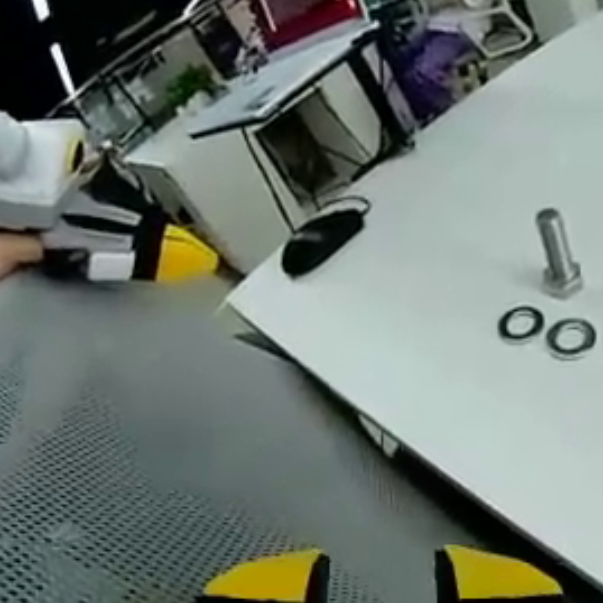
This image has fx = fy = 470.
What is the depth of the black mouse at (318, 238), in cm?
56.7
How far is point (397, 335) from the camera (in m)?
0.40
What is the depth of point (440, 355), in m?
0.36
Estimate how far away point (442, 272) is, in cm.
43.0
